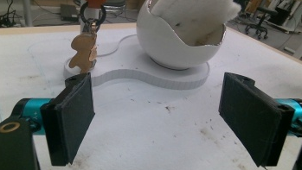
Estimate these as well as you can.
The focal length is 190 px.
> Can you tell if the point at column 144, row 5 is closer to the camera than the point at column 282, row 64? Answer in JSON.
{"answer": true}
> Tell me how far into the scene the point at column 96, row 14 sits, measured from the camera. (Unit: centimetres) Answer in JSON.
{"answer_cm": 21.4}
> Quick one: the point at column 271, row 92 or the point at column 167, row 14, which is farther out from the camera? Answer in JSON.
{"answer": "point at column 271, row 92"}
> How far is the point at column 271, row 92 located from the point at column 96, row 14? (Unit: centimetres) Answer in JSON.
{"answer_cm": 33.6}
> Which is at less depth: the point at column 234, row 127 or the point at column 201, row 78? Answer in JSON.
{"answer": "point at column 234, row 127"}
